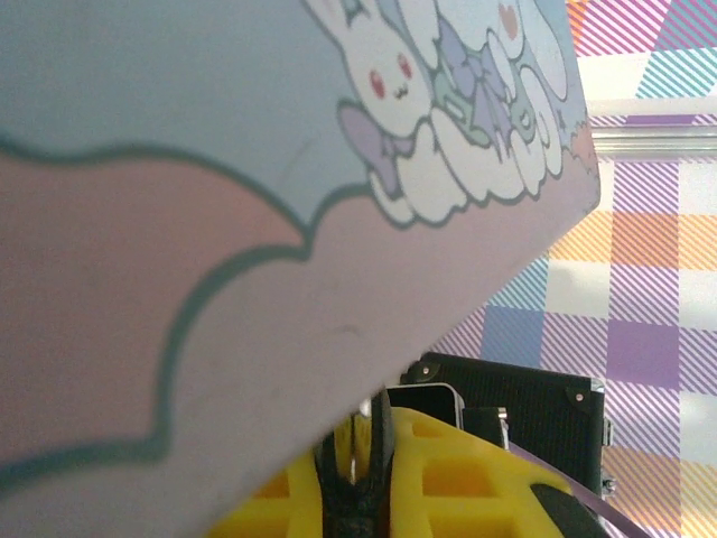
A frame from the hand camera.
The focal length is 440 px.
### Depth estimate for the point at (393, 393), please. Answer in mm.
210 mm

### Tell me the distance from the camera to the point at (672, 448). Answer in mm.
568 mm

### What's farther from the viewpoint: the point at (551, 364) or the point at (480, 393)?
the point at (551, 364)

### I want to know how far the point at (271, 506) is from the camera. Answer in mm.
59 mm

### I'd like to know which is nearer the camera: the point at (427, 397) or the point at (552, 444).
the point at (427, 397)

### What's the as-the-crow-flies distance from the point at (552, 444) to the point at (480, 393), in mm?
84 mm

### How far is it from the point at (271, 506) over to the point at (551, 364), in mm?
671 mm

